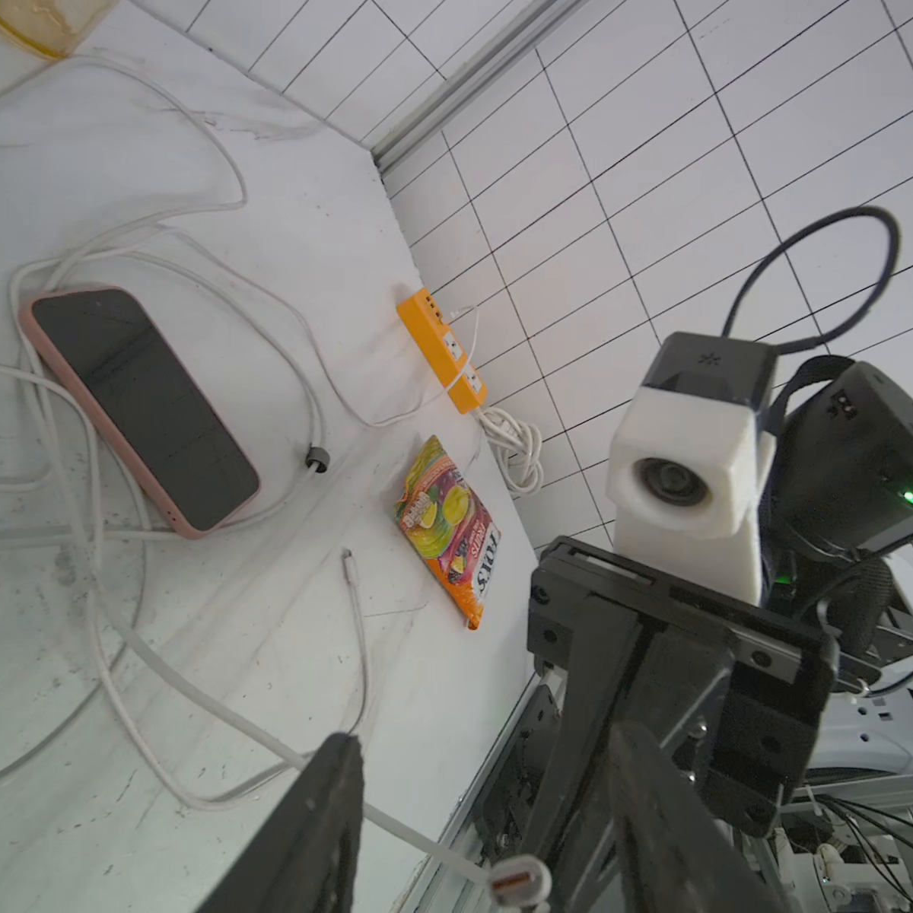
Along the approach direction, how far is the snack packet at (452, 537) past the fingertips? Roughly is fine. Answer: Around 14 inches
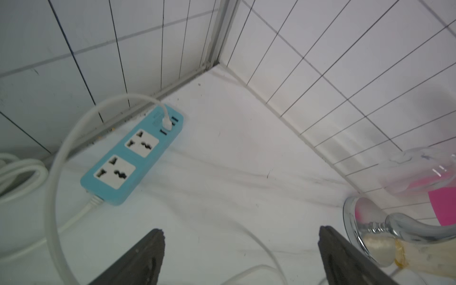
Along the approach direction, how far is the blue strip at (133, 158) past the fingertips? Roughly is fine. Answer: Around 5 inches
